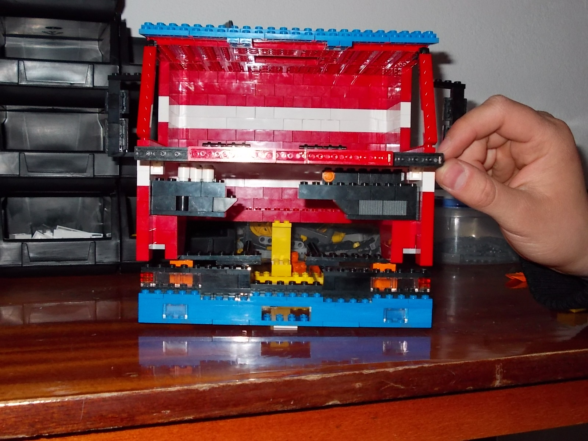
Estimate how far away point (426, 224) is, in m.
0.479
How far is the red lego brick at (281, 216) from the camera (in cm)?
62.4
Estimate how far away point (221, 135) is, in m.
0.618
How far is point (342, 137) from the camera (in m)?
0.622
